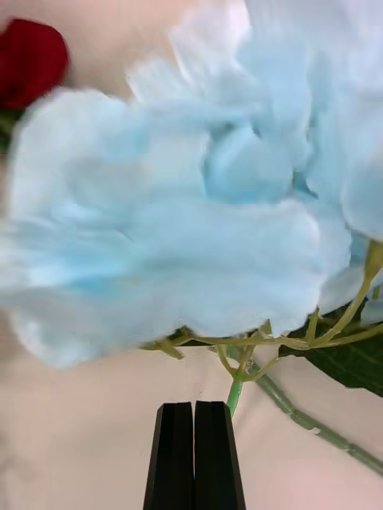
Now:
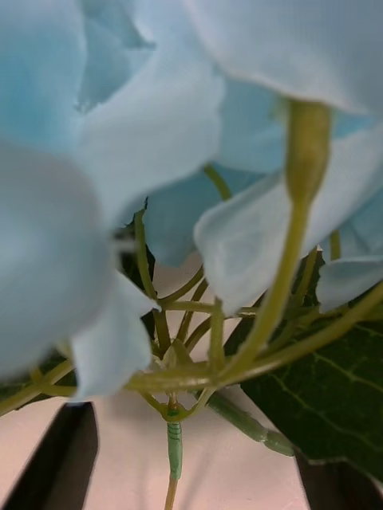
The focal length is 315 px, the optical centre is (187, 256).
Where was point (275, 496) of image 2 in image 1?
[289, 459]
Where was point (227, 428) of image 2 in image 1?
[265, 399]
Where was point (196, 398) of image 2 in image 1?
[248, 372]
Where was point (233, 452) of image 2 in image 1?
[265, 418]
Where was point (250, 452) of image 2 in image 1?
[278, 421]
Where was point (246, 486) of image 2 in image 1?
[268, 446]
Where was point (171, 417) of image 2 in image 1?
[238, 377]
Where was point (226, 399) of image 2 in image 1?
[269, 378]
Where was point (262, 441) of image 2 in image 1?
[288, 415]
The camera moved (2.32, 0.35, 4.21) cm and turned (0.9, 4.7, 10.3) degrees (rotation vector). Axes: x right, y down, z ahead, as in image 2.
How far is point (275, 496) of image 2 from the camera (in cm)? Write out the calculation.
In image 1: (289, 459)
Lens distortion: too large to triangulate
Estimated depth ≈ 12.2 cm
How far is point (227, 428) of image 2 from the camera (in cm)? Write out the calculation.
In image 1: (265, 399)
Lens distortion: small
Corrected for the turn = (265, 399) rotated by (-0.9, -4.7, -10.3) degrees = (263, 388)
Parallax in y = 388 - 428 = -40 px
Pixels from centre = 388 - 256 = 132 px
Depth = (focal length * move down - pixels from centre * move ahead) / parallax = (315 * 0.35 - 132 * 4.21) / (-40) = (110.25 - 555.72) / (-40) = -445.47 / (-40) = 11.1 cm
